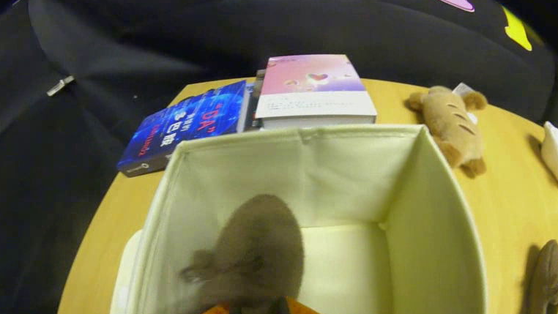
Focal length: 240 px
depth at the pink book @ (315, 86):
36 centimeters
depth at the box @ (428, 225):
15 centimeters
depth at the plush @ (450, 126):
32 centimeters
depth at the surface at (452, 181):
12 centimeters
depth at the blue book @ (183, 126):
39 centimeters
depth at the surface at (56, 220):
48 centimeters
